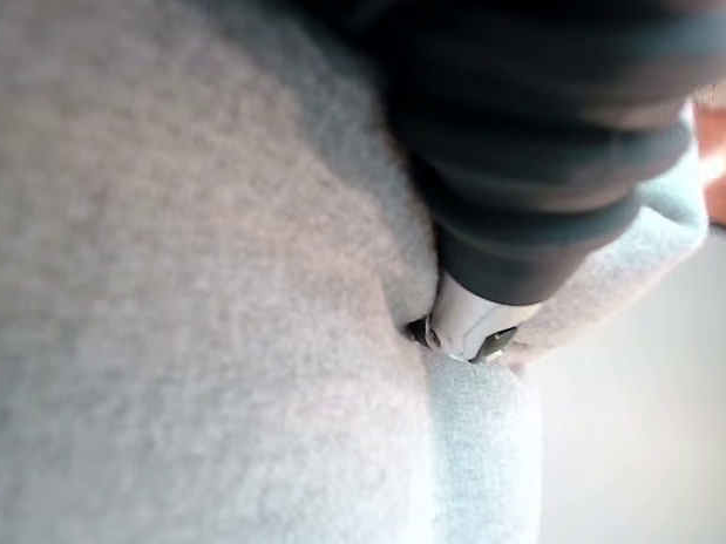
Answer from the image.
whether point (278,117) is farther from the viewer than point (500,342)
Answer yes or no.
No
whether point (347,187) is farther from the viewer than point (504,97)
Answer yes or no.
Yes
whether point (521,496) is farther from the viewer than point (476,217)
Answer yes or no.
Yes
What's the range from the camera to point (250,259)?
6.3 cm
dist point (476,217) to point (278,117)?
3.9 cm
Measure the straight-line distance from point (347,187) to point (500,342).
5.3 cm
